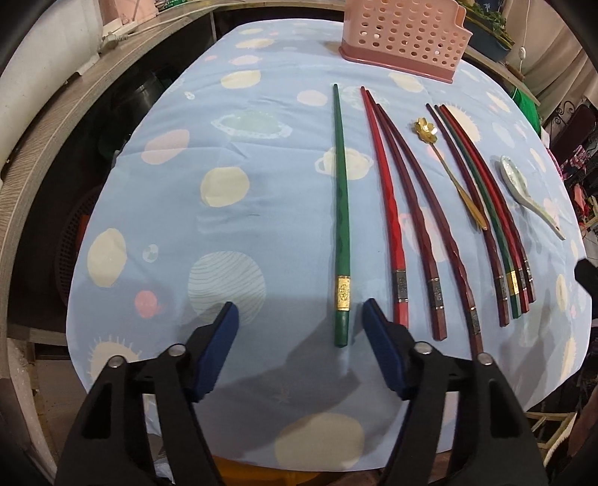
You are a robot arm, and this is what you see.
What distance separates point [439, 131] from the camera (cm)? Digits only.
18.4
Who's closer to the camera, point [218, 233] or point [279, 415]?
point [279, 415]
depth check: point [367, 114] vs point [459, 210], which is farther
point [367, 114]
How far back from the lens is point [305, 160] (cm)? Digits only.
16.0
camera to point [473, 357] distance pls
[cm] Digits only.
10.8
